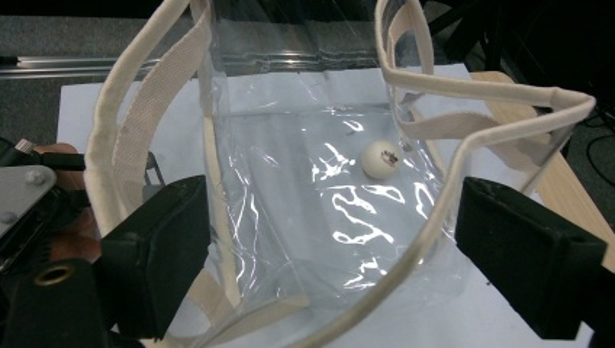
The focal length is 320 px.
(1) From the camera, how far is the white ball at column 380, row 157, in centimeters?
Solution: Estimated at 35.1 centimeters.
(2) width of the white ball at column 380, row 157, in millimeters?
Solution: Probably around 44 millimeters.
